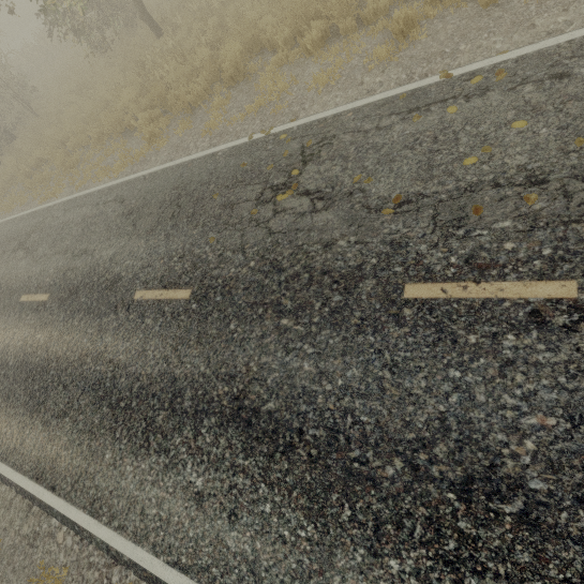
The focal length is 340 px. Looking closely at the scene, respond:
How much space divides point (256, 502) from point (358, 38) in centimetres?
837

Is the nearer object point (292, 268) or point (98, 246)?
point (292, 268)

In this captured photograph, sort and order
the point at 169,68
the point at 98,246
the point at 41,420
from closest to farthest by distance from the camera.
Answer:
the point at 41,420, the point at 98,246, the point at 169,68

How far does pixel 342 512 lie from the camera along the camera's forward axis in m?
3.26

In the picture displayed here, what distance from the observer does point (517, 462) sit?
282 cm

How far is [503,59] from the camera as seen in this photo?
4.95 m

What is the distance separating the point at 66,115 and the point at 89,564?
16.5 meters

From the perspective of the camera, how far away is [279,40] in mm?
8284

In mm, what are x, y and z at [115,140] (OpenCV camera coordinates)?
(-5947, -5032, 11565)

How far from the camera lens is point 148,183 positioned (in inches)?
335

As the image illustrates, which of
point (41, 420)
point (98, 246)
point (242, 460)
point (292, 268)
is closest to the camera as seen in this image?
point (242, 460)

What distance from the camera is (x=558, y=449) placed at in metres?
2.74

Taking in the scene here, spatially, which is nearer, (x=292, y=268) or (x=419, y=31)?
(x=292, y=268)

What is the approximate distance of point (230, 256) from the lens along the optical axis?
566 cm

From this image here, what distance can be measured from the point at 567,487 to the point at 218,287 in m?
4.62

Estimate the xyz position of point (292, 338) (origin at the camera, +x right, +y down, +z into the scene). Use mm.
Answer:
(-8, 603, 4380)

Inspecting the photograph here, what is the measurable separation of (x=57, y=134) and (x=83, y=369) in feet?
40.4

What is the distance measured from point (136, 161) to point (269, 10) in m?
5.48

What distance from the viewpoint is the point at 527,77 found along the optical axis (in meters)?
4.58

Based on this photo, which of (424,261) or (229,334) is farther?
(229,334)

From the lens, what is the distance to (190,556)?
3.81 meters

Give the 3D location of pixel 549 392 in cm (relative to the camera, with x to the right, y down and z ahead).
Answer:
(217, 86, 293)

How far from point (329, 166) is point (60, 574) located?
7383 millimetres
